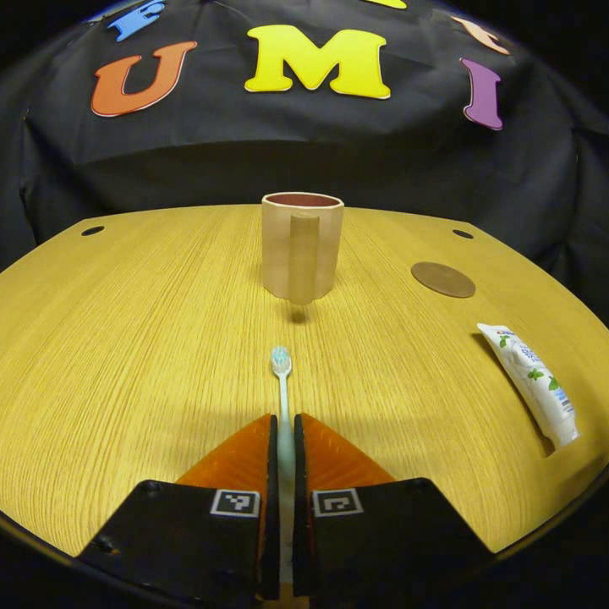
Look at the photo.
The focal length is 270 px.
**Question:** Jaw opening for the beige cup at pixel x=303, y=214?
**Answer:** around 6.8 centimetres

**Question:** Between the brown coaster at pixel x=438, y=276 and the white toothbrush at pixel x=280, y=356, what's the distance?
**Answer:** around 25.1 centimetres

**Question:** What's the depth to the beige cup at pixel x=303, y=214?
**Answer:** around 18.9 centimetres

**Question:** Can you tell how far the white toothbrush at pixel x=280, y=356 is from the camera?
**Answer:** around 18.5 centimetres

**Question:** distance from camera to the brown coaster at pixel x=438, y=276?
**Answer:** around 30.7 centimetres

